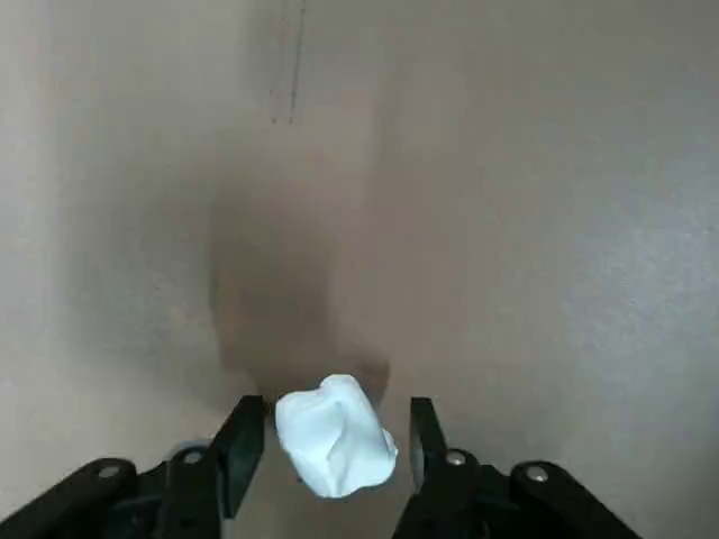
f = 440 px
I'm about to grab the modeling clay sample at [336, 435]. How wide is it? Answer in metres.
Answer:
I'd say 0.031 m.
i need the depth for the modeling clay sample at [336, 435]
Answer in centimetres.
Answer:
The modeling clay sample at [336, 435] sits about 13.8 cm away.
